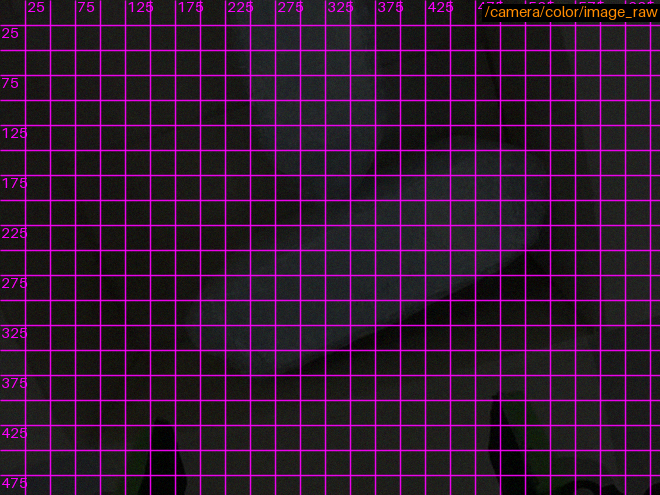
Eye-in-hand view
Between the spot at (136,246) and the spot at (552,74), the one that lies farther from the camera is the spot at (136,246).
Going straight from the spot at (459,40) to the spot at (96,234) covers 23.3 centimeters.
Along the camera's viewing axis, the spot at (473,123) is 29.6 centimeters out.
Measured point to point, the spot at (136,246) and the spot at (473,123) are 20.4 centimeters apart.
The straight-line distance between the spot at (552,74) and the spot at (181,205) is 20.7 centimeters.
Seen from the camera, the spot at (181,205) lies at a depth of 31.4 centimeters.
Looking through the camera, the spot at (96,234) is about 32.1 centimeters away.
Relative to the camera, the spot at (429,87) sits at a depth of 29.0 centimeters.
